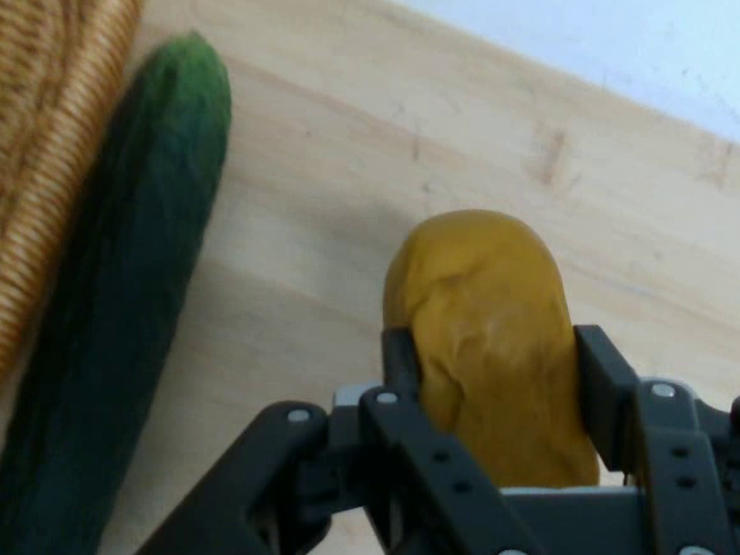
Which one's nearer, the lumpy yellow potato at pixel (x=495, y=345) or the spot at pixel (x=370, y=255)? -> the lumpy yellow potato at pixel (x=495, y=345)
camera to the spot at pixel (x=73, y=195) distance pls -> about 20.3 cm
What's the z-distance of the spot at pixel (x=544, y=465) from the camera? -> about 16.8 cm
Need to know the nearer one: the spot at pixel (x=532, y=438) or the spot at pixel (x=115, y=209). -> the spot at pixel (x=532, y=438)
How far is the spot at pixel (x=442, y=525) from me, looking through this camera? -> about 10.2 cm
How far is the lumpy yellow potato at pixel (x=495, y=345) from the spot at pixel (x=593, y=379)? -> about 2.3 cm
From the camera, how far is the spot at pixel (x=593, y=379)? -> about 16.8 cm
